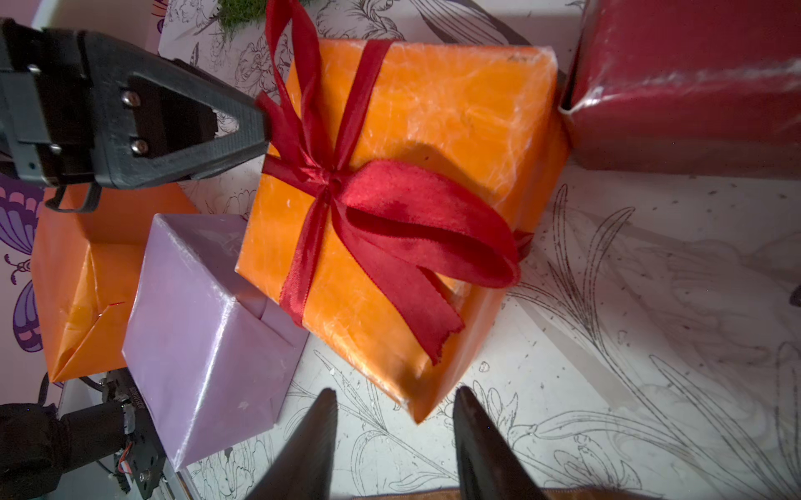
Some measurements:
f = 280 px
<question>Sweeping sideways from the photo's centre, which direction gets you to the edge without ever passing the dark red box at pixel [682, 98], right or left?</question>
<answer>left</answer>
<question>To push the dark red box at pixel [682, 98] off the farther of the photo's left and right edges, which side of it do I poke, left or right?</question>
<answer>right</answer>
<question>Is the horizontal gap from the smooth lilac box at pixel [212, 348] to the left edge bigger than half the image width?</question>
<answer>no</answer>
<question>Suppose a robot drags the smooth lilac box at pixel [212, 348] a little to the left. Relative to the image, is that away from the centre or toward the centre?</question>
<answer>away from the centre</answer>
